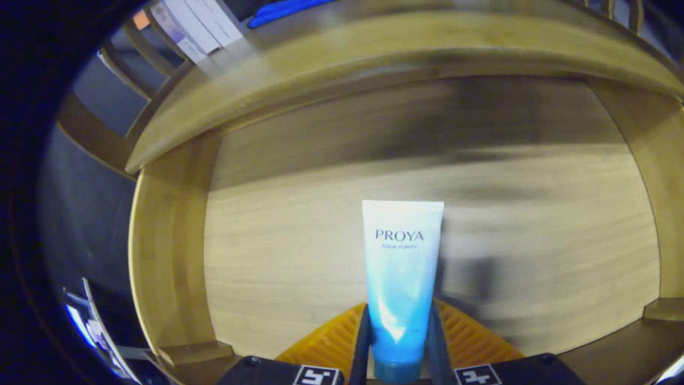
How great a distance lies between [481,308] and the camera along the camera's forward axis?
0.465ft

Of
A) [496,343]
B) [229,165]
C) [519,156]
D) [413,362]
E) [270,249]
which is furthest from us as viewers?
[229,165]

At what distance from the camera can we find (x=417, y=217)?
112 millimetres

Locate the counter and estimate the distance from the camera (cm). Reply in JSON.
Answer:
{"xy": [396, 49], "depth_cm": 9.6}

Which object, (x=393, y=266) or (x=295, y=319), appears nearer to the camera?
(x=393, y=266)

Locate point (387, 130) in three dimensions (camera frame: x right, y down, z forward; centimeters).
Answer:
(4.1, -6.8, 22.1)

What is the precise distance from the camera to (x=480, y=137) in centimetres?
18.8

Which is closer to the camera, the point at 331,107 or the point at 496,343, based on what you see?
the point at 496,343

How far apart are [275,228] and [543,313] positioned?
25.8 centimetres

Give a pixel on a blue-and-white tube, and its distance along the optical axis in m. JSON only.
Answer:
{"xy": [400, 281], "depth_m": 0.113}

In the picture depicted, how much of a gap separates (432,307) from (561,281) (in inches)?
4.85

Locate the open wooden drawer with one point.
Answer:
(167, 251)

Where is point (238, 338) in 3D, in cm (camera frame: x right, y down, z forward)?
(-13.5, 18.2, 20.9)

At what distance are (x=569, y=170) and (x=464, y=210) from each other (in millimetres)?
117

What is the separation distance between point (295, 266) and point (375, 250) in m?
0.12

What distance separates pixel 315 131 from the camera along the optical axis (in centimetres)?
25.0

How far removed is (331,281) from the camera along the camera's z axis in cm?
19.4

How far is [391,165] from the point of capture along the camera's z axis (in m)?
0.21

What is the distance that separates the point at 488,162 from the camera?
0.585ft

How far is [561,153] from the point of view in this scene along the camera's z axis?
0.15 metres
